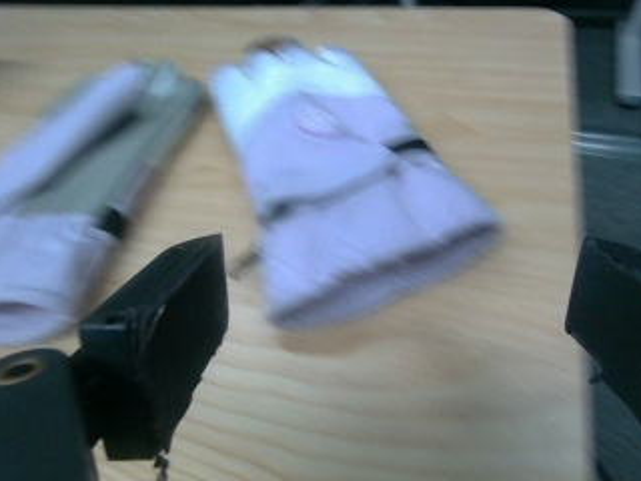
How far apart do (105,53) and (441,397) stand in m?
0.456

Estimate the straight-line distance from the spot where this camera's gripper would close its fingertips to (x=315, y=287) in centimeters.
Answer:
8.3

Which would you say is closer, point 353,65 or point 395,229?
point 395,229

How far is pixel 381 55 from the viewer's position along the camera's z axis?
1.194ft

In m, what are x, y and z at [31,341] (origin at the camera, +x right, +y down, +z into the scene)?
(-0.148, 0.052, 0.234)

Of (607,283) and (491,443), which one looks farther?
(491,443)

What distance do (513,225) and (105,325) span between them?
8.33 inches

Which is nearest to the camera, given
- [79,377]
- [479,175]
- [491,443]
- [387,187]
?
[79,377]

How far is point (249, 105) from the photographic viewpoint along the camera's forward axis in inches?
10.97

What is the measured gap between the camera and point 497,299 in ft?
0.655

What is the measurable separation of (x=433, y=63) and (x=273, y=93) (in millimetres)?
146

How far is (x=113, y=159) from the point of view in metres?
0.290

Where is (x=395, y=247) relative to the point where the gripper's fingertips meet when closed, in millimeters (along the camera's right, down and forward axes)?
(15, -3, 76)

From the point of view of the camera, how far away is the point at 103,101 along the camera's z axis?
11.27 inches

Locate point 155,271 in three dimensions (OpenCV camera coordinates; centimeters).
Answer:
(-3.0, 0.6, 8.1)

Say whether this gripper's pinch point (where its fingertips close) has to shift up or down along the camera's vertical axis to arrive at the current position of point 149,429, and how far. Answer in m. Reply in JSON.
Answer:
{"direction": "down", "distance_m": 0.023}

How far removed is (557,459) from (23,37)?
628 mm

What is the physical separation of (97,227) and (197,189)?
6.5 cm

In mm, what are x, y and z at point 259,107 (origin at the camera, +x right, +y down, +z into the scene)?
(-37, -82, 273)

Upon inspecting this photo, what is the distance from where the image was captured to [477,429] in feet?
0.543

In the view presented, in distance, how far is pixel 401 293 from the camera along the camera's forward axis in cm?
21.0

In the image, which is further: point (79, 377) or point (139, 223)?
point (139, 223)

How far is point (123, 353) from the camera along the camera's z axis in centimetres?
6.4

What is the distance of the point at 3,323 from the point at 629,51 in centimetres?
164.9

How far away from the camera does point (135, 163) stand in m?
0.289

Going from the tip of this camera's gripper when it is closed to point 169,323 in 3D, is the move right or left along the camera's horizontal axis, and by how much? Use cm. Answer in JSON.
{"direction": "left", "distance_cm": 4.2}

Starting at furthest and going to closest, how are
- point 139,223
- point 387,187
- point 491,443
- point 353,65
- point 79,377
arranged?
1. point 353,65
2. point 139,223
3. point 387,187
4. point 491,443
5. point 79,377
